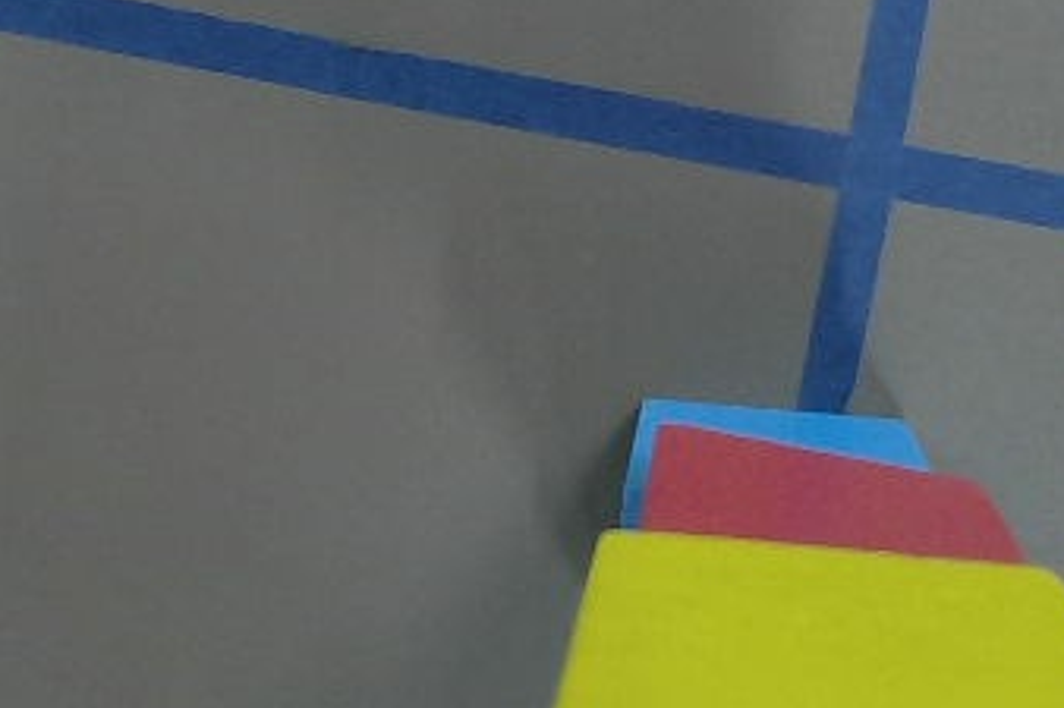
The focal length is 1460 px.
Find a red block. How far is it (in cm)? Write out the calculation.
Pixel: (719, 486)
Endpoints: (653, 476), (994, 509)
Span in the image = sqrt((994 - 653)^2 + (509 - 476)^2) = 343 px
Actual span: about 4.9 cm
Depth = focal length * actual span / span in the image = 1460 * 4.9 / 343 = 20.9 cm
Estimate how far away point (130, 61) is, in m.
0.263
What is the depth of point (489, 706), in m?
0.273
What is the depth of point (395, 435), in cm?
26.9
